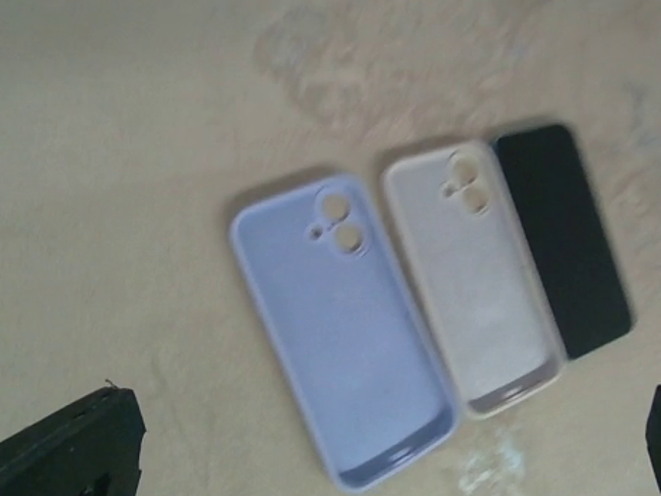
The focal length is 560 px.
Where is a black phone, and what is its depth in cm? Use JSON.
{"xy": [540, 159], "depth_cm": 35.8}
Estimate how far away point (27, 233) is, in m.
0.243
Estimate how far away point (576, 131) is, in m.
0.387
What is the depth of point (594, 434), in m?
0.344
